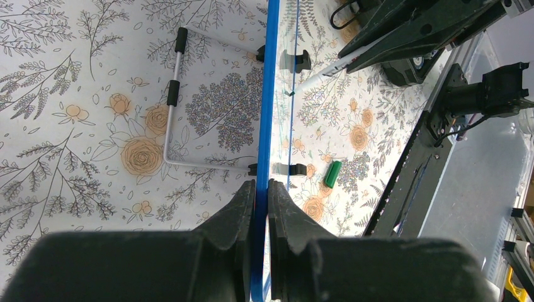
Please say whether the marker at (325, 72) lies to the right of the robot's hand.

Yes.

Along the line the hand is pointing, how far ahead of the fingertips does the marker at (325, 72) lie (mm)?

147 mm from the fingertips.

